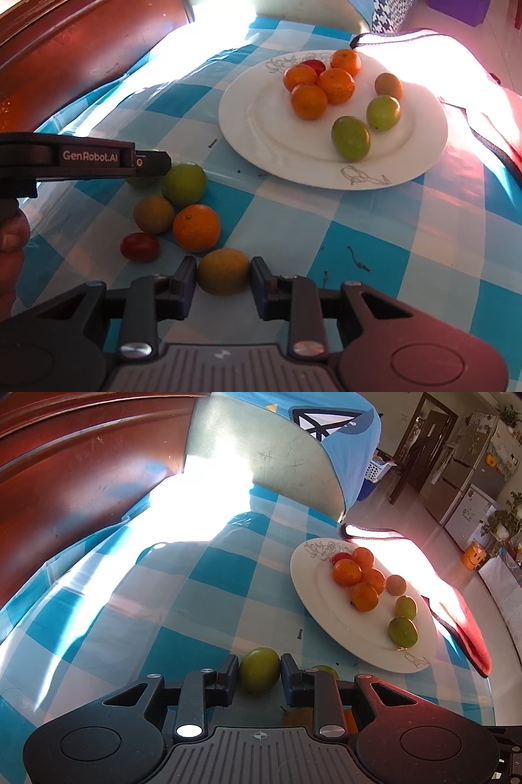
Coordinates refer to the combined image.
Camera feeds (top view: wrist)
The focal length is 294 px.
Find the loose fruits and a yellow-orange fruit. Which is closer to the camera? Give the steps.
Loose fruits: at (182, 213), depth ~ 18.0 cm
Yellow-orange fruit: at (223, 271), depth ~ 13.1 cm
Comparison: 13.1 < 18.0
Answer: yellow-orange fruit
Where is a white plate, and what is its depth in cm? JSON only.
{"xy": [253, 118], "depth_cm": 24.5}
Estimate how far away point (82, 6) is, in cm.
30.4
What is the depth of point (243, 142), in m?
0.221
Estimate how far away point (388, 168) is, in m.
0.175
